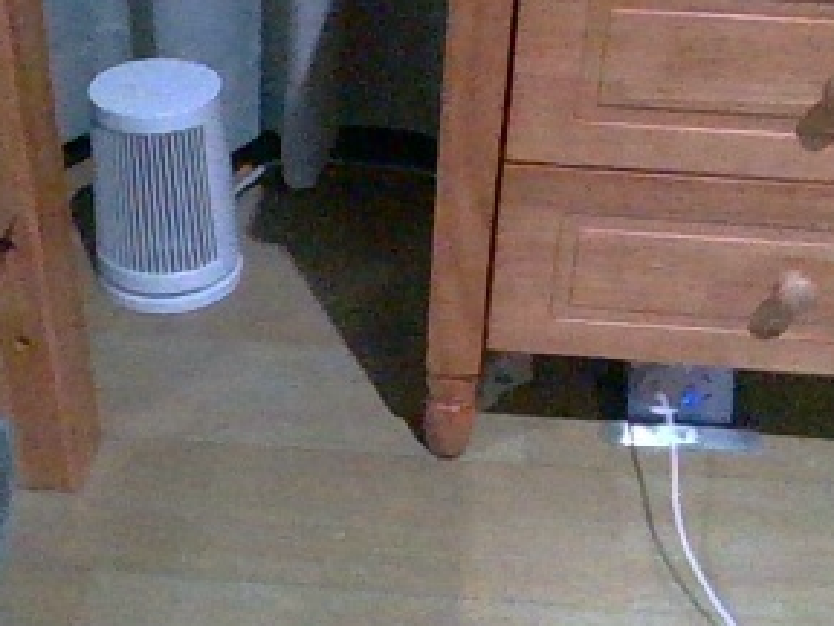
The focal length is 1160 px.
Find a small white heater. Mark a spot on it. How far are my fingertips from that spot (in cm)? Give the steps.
Where the fingertips would meet: at (467, 459), depth ≈ 10.2 cm
Small white heater: at (157, 134), depth ≈ 89.9 cm
Forward = object depth - fingertip depth = 89.9 - 10.2 = 79.7 cm
Right of the fingertips ≈ -17.1 cm
Down from the fingertips ≈ -8.4 cm
Straight-line distance = √(forward² + right² + down²) = √(79.7² + (-17.1)² + (-8.4)²) = 81.9 cm
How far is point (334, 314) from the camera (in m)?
0.996
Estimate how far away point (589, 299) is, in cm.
75.8
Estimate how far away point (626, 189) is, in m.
0.704
